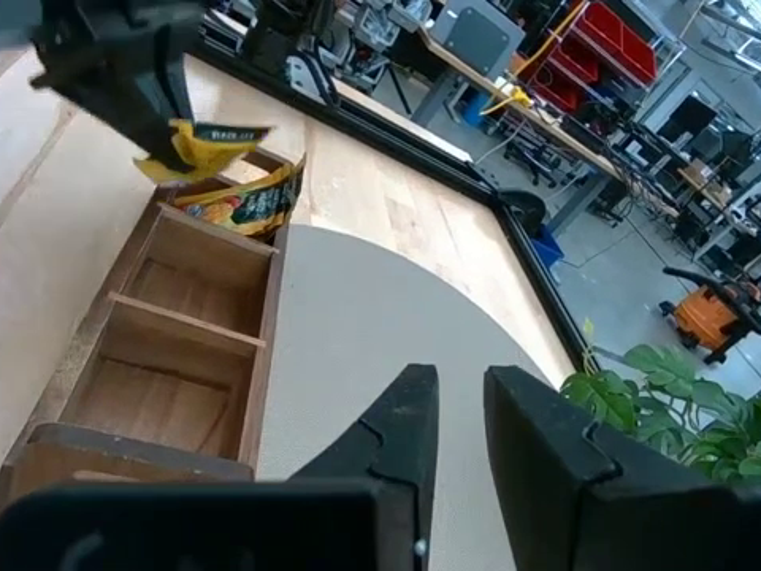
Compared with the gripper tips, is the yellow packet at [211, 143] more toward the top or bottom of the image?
top
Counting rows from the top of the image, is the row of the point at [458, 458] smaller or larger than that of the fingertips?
larger
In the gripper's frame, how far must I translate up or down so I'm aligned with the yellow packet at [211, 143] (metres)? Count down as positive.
-0.032
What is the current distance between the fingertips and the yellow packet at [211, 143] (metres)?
0.234
